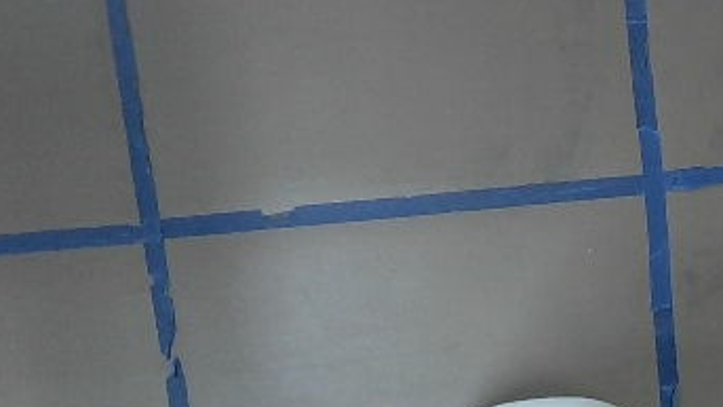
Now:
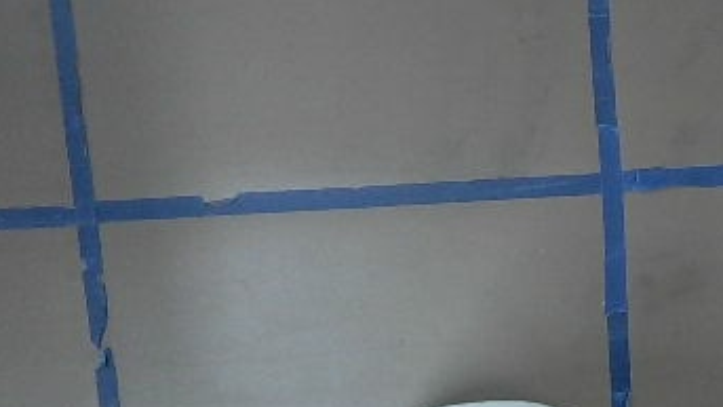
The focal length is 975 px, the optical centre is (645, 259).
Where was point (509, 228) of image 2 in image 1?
[556, 231]
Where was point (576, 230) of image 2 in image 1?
[621, 230]
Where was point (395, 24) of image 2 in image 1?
[440, 38]
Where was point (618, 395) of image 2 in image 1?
[666, 388]
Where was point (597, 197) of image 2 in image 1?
[640, 197]
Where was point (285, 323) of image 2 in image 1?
[345, 329]
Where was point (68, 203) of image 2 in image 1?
[134, 221]
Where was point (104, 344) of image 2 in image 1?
[173, 355]
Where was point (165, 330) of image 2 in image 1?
[231, 339]
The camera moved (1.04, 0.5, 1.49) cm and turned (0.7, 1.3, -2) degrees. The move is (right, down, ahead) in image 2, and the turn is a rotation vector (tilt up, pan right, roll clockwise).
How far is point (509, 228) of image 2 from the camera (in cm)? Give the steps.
In image 1: (556, 231)
Lens distortion: small
Corrected for the turn = (556, 231) rotated by (-0.7, -1.3, 2) degrees = (535, 239)
Shift in x = 535 - 509 = 26 px
Pixels from centre = 535 - 645 = -110 px
Depth = (focal length * move right - pixels from centre * move ahead) / shift = (975 * 1.04 - (-110) * 1.49) / 26 = (1014 - (-163.9)) / 26 = 1177.9 / 26 = 45.3 cm
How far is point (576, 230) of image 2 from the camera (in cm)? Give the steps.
In image 1: (621, 230)
Lens distortion: small
Corrected for the turn = (621, 230) rotated by (-0.7, -1.3, 2) degrees = (600, 241)
Shift in x = 600 - 576 = 24 px
Pixels from centre = 600 - 645 = -45 px
Depth = (focal length * move right - pixels from centre * move ahead) / shift = (975 * 1.04 - (-45) * 1.49) / 24 = (1014 - (-67.05)) / 24 = 1081.05 / 24 = 45.0 cm
